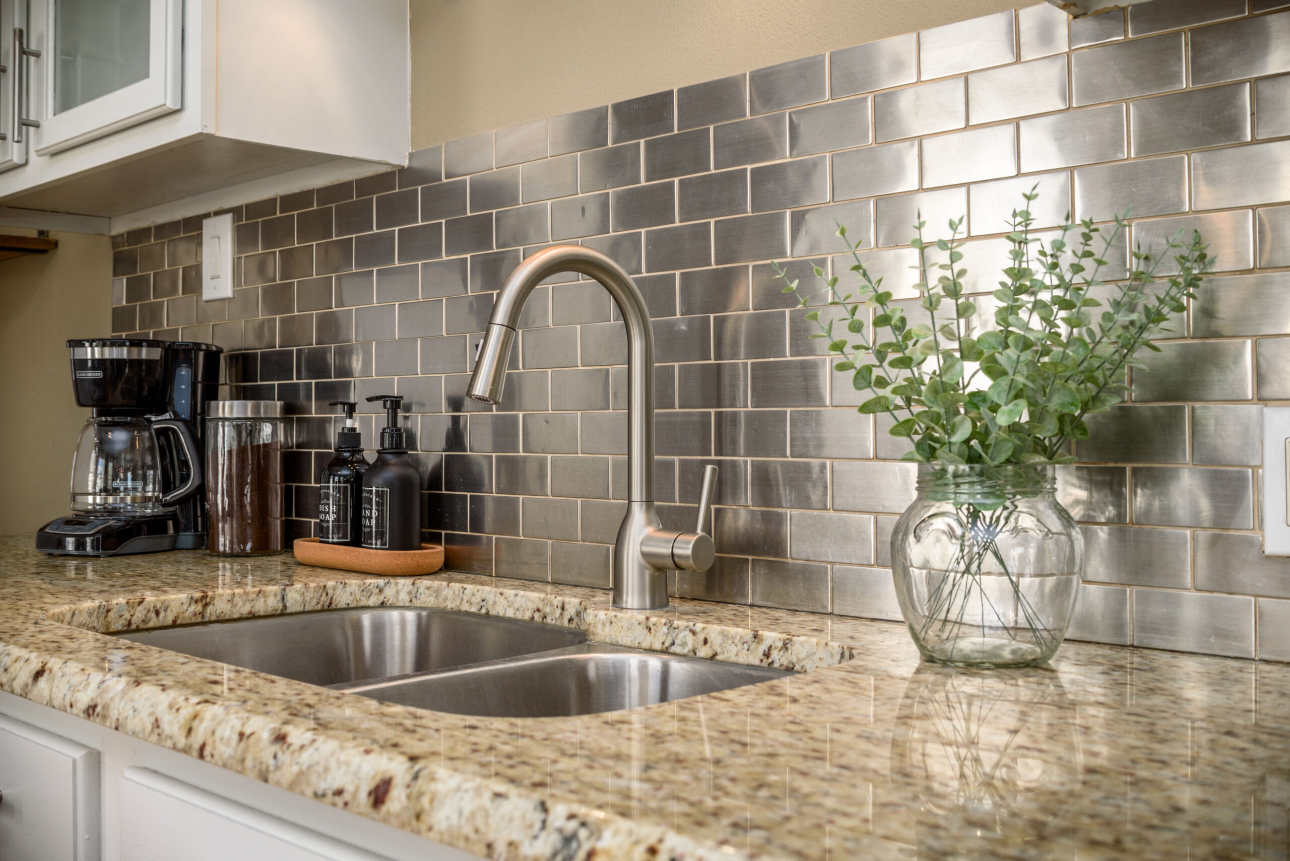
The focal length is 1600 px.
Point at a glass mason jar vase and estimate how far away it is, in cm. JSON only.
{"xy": [987, 565], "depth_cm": 140.7}
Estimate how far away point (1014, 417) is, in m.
1.38
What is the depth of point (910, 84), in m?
1.61
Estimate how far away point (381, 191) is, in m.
2.12
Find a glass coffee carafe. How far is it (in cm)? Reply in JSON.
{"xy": [130, 467], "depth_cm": 218.8}
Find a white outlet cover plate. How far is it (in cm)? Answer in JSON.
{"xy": [217, 258], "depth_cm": 237.1}
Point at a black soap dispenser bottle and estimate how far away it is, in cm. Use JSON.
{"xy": [391, 488], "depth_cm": 195.5}
